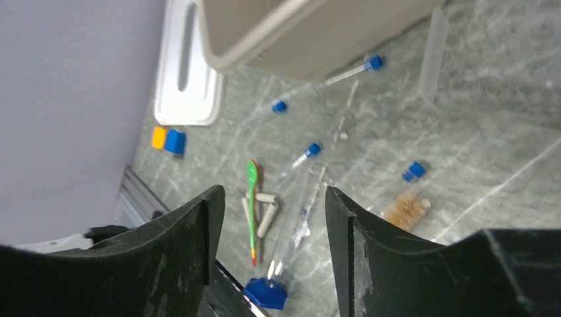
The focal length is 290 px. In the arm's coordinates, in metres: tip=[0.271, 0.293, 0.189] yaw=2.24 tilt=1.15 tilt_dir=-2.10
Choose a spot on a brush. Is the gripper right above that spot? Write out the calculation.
Brush: pixel (405, 212)
Spot straight below the gripper: (396, 195)
Gap right in the image ≈ 0.008 m
Gap up in the image ≈ -0.017 m
Image right, in the arm's axes = (cos(yaw), sin(yaw)) = (cos(2.24), sin(2.24)) = (-0.620, 0.784)
Image up, in the arm's axes = (-sin(yaw), cos(yaw)) = (-0.784, -0.620)
Move = gap right * image right + gap up * image up = 0.008 * (-0.620, 0.784) + (-0.017) * (-0.784, -0.620) = (0.008, 0.017) m
Goal = tip + move = (0.271, 0.293) + (0.008, 0.017) = (0.279, 0.310) m
Length of the move = sqrt(0.008^2 + 0.017^2) = 0.019 m
Lined up (within 0.02 m)? 0.019 < 0.02, so yes
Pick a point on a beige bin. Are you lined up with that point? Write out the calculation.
Beige bin: pixel (297, 39)
Spot straight below the gripper: (396, 195)
Gap right in the image ≈ -0.034 m
Gap up in the image ≈ 0.129 m
Image right, in the arm's axes = (cos(yaw), sin(yaw)) = (cos(2.24), sin(2.24)) = (-0.620, 0.784)
Image up, in the arm's axes = (-sin(yaw), cos(yaw)) = (-0.784, -0.620)
Move = gap right * image right + gap up * image up = -0.034 * (-0.620, 0.784) + 0.129 * (-0.784, -0.620) = (-0.080, -0.107) m
Goal = tip + move = (0.271, 0.293) + (-0.080, -0.107) = (0.191, 0.186) m
Length of the move = sqrt((-0.080)^2 + (-0.107)^2) = 0.134 m
Lined up (within 0.02 m)? 0.134 >= 0.02, so no
